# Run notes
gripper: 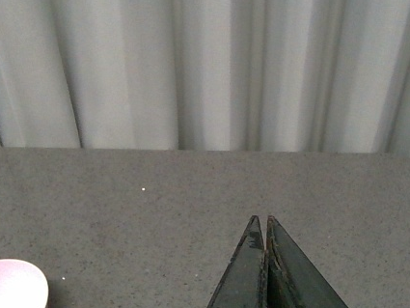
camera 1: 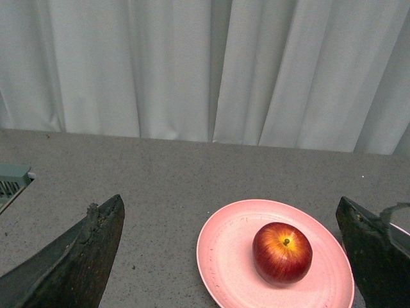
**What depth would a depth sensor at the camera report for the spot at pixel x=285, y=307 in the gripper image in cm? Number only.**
7.4

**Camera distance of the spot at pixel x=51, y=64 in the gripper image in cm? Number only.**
60.7

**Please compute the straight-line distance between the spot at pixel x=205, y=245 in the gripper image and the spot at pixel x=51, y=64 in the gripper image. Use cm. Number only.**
37.0

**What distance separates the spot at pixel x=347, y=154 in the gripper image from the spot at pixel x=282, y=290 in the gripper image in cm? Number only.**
66.2

